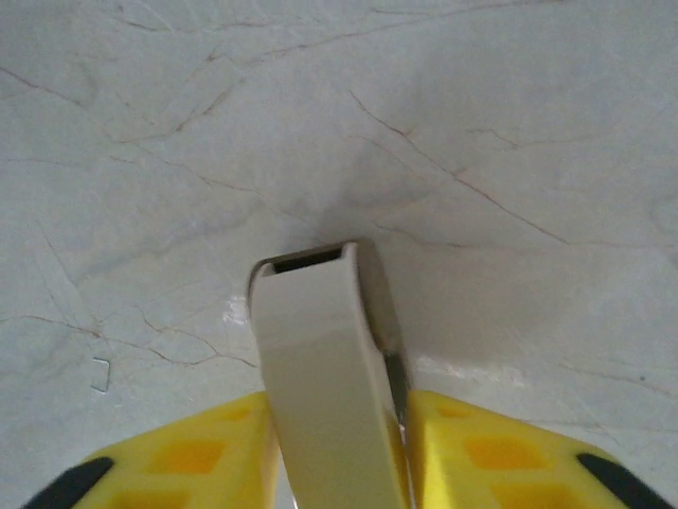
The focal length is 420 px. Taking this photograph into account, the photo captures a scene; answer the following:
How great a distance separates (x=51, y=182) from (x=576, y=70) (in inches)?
5.30

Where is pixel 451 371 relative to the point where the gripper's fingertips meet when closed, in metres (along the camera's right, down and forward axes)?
(0.030, -0.004, 0.017)

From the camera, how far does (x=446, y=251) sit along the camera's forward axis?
0.332 feet

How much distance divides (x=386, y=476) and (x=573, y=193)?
7.2 centimetres

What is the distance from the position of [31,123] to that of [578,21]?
13.5cm

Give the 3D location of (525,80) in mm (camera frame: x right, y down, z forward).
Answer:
(41, -37, 88)

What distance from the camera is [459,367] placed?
10.9 cm

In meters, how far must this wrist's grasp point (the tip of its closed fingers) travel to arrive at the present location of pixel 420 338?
0.03

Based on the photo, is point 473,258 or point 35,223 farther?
point 35,223

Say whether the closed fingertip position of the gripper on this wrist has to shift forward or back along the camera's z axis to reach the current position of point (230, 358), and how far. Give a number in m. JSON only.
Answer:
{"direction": "forward", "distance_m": 0.029}

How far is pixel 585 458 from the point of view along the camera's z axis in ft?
0.20

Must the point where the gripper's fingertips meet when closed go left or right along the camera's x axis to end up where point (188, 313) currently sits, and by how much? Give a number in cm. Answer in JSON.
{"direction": "left", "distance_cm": 4.4}

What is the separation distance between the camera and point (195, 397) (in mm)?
128

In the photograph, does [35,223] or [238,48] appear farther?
[35,223]

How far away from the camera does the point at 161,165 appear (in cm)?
10.8

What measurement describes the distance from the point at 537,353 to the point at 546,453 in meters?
0.05

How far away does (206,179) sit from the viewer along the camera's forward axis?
107 millimetres

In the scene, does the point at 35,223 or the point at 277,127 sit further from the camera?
the point at 35,223

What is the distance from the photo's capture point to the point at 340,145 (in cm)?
9.9

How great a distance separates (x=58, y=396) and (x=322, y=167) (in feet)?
0.39

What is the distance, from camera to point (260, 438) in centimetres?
7.1

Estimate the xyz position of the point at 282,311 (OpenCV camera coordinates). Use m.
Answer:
(-0.010, 0.011, 0.079)

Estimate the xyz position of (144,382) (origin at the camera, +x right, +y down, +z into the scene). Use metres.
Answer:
(-0.059, 0.040, 0.130)

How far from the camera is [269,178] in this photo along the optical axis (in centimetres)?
10.4

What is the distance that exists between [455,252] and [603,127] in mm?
41
